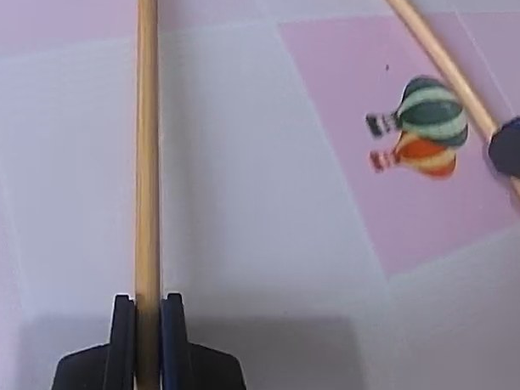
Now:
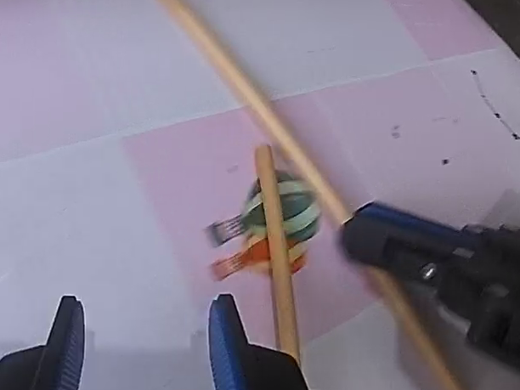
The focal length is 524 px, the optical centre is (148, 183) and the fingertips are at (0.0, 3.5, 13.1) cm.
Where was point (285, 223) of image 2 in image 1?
[435, 128]
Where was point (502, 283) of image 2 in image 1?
out of view
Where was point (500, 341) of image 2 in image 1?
out of view
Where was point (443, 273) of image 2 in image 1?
out of view
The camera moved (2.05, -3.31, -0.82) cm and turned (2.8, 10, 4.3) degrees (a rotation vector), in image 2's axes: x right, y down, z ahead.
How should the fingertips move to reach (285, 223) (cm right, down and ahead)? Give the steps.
In image 1: (435, 128)
Lens distortion: too large to triangulate
Depth ≈ 19.3 cm
Right of the camera ≈ 5.2 cm
Down from the camera ≈ 1.5 cm
Offset = (right, down, depth) - fingertips = (5.2, 1.5, 19.3) - (0.0, 3.5, 13.1) = (5.2, -2.0, 6.2) cm
Between the fingers? no
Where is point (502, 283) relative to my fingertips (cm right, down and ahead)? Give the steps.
In image 1: out of view, so can't triangulate
Depth ≈ 13.0 cm
Right of the camera ≈ 10.7 cm
Down from the camera ≈ 3.0 cm
Offset = (right, down, depth) - fingertips = (10.7, 3.0, 13.0) - (0.0, 3.5, 13.1) = (10.7, -0.5, -0.1) cm
Between the fingers? no
